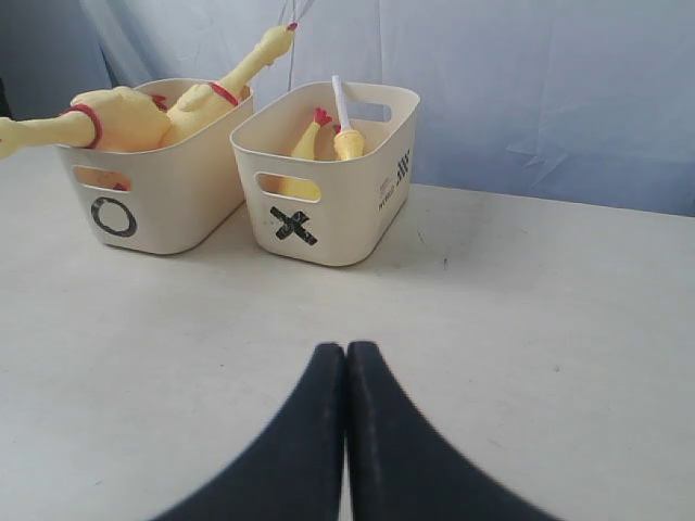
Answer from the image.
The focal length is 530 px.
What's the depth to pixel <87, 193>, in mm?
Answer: 636
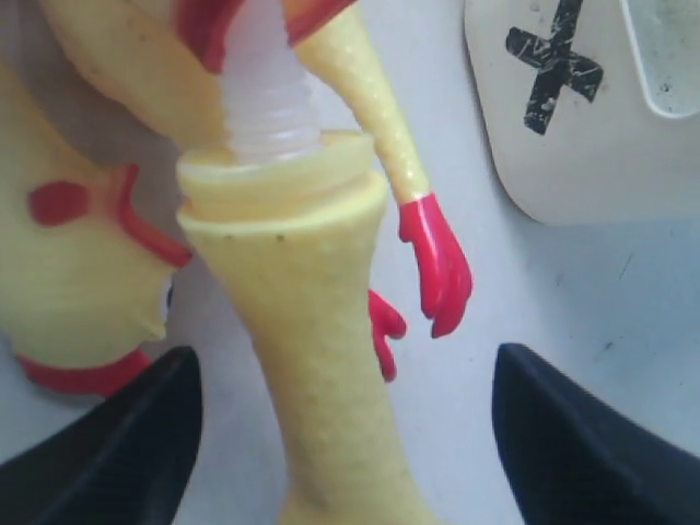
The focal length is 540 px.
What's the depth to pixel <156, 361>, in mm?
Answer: 108
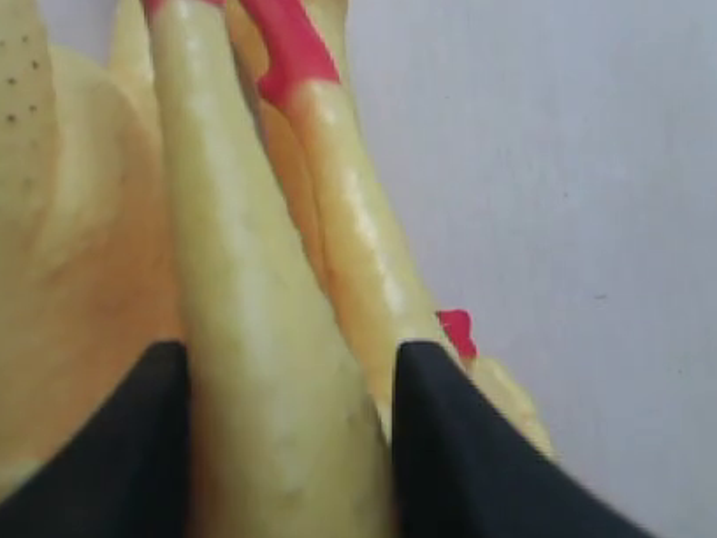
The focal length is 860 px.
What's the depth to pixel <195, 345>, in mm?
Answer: 110
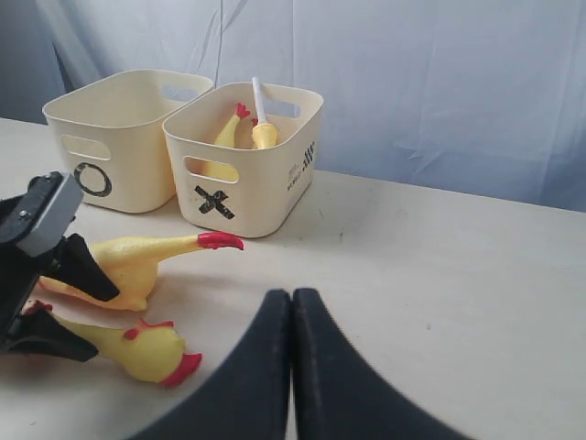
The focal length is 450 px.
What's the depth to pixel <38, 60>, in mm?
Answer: 1259
